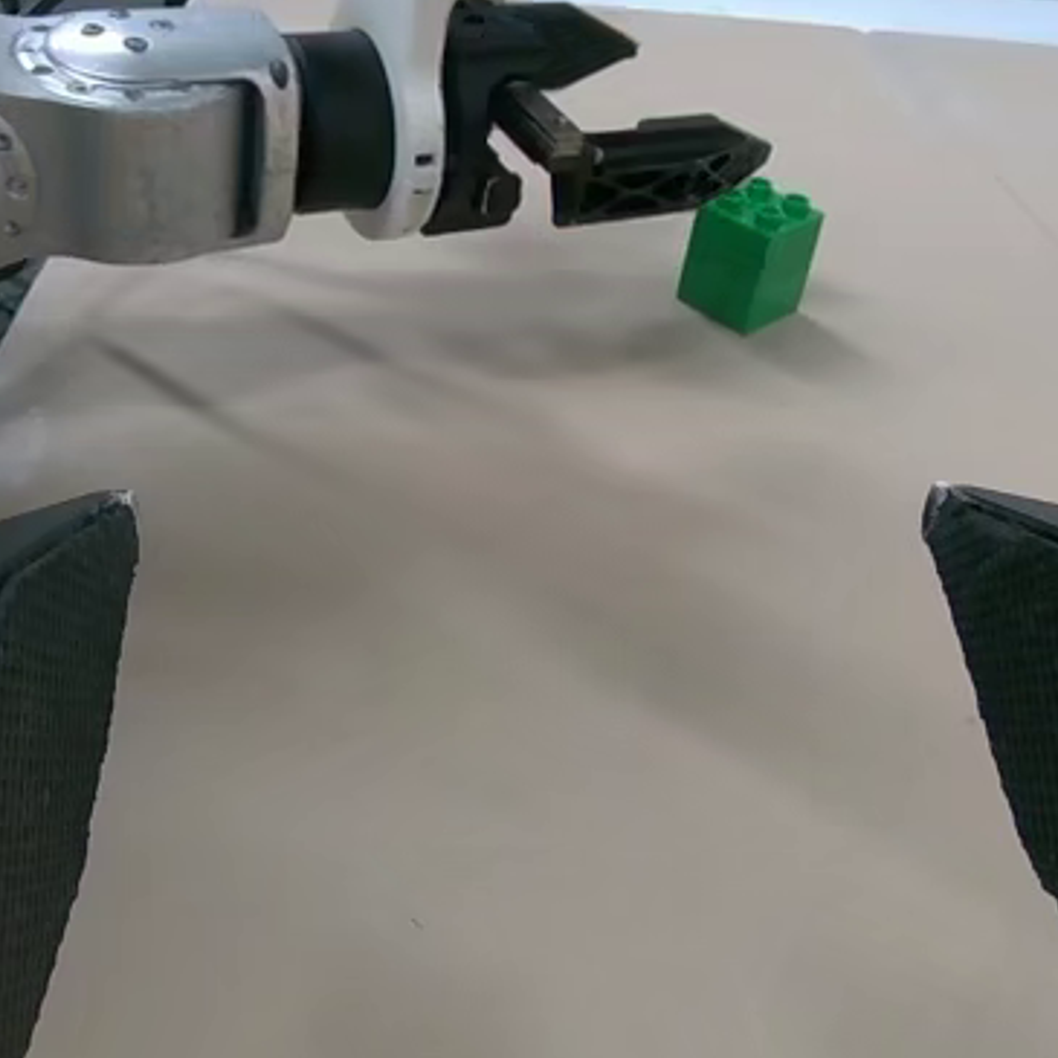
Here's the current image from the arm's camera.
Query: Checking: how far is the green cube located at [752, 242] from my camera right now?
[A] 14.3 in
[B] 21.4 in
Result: [A] 14.3 in
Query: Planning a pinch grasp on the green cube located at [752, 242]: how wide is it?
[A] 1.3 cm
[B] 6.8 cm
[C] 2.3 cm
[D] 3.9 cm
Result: [D] 3.9 cm
